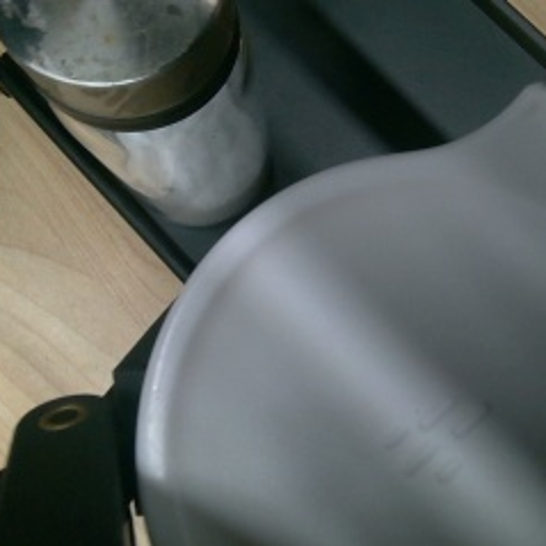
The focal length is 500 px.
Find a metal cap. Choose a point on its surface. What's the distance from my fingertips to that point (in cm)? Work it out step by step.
Where the fingertips would meet: at (381, 303), depth ≈ 11.2 cm
Metal cap: at (129, 60), depth ≈ 13.2 cm
Forward = object depth − fingertip depth = 13.2 − 11.2 = 2.0 cm
Right of the fingertips ≈ -6.6 cm
Down from the fingertips ≈ -6.4 cm
Distance = √(forward² + right² + down²) = √(2.0² + (-6.6)² + (-6.4)²) = 9.4 cm
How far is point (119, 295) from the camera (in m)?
0.257
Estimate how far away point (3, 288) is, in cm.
25.5
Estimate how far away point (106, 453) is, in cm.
6.4
